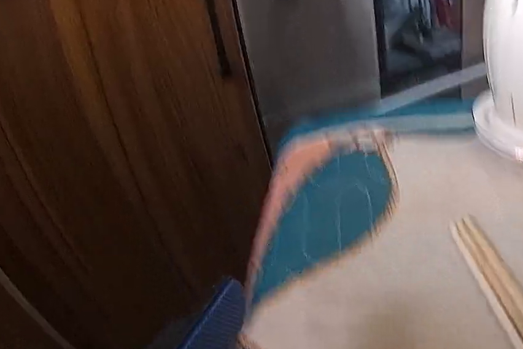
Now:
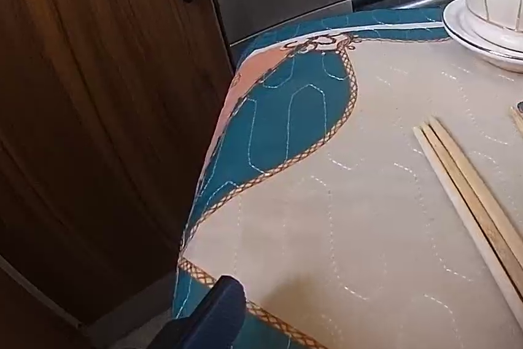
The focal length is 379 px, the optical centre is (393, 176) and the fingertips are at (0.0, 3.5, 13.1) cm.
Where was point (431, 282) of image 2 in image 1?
out of view
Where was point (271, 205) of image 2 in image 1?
[329, 296]
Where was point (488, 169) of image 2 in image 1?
[515, 262]
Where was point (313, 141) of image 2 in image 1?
[362, 239]
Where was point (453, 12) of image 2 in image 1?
[481, 110]
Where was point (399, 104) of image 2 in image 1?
[436, 202]
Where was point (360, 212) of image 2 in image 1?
[406, 304]
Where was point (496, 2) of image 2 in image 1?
out of view
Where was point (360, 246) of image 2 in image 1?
[407, 333]
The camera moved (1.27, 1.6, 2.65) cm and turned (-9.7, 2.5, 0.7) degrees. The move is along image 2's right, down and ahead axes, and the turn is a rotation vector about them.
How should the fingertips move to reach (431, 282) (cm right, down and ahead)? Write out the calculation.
Match in image 1: out of view, so can't triangulate
Depth by eye ≈ 13.2 cm
Right of the camera = (x − centre x) × depth / focal length = (431 − 393) × 13.2 / 379 = 1.3 cm
Down from the camera = (y − centre y) × depth / focal length = (282 − 176) × 13.2 / 379 = 3.7 cm
Offset = (right, down, depth) − fingertips = (1.3, 3.7, 13.2) − (0.0, 3.5, 13.1) = (1.3, 0.2, 0.1) cm
Between the fingers? yes
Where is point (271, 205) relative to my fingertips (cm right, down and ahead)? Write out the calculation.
Match in image 1: (329, 296)
Lens distortion: small
With the camera's turn undone = (329, 296) rotated by (9.7, -2.5, -0.7) degrees = (316, 230)
Parallax in x = 316 − 271 = 45 px
Pixels from centre = 316 − 393 = -77 px
Depth = (focal length × move right − pixels from centre × move ahead) / parallax = (379 × 1.27 − (-77) × 2.65) / 45 = (481.33 − (-204.05)) / 45 = 685.38 / 45 = 15.2 cm
Right of the camera ≈ -5.1 cm
Down from the camera ≈ 1.2 cm
Offset = (right, down, depth) − fingertips = (-5.1, 1.2, 15.2) − (0.0, 3.5, 13.1) = (-5.1, -2.3, 2.1) cm
Between the fingers? no
